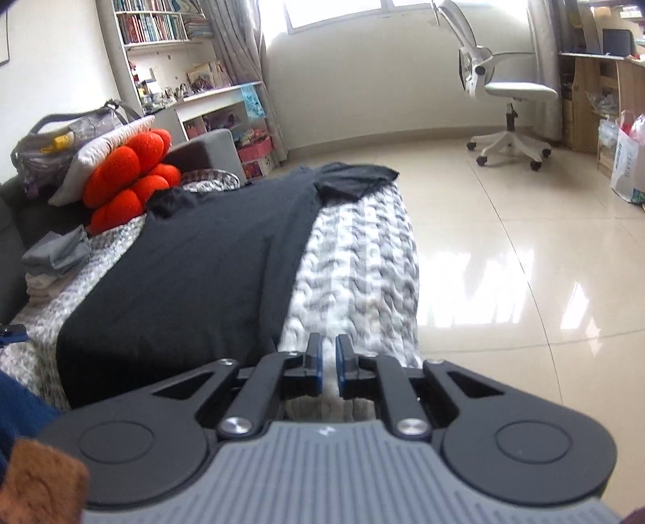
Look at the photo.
The segment joining the white office chair at pixel (508,89) and the grey-and-white patterned blanket at pixel (363,258) has a length of 60 inches.
The distance from the camera to the grey-and-white patterned blanket at pixel (363,258) is 13 inches.
Looking at the point at (464,401) and the point at (339,77), the one further back is the point at (339,77).
The camera sees the glossy tile floor at pixel (524,242) at a depth of 35 inches.
